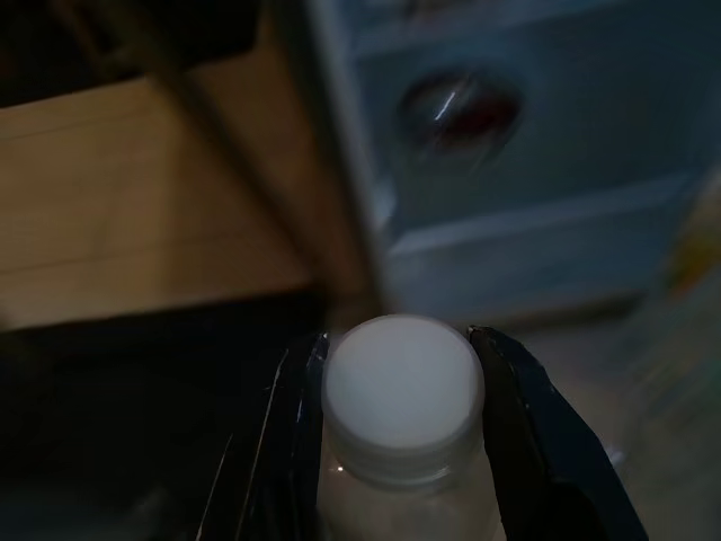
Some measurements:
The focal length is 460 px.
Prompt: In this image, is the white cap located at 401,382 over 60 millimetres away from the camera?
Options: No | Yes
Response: Yes

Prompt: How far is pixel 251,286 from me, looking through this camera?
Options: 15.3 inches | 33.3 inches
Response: 33.3 inches

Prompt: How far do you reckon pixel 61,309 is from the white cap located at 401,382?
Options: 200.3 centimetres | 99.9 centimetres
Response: 99.9 centimetres

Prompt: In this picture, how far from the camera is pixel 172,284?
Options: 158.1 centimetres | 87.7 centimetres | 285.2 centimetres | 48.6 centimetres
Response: 87.7 centimetres

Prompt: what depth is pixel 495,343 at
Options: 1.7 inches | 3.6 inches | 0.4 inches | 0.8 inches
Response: 3.6 inches

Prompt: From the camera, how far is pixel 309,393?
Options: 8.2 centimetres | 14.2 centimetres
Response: 8.2 centimetres

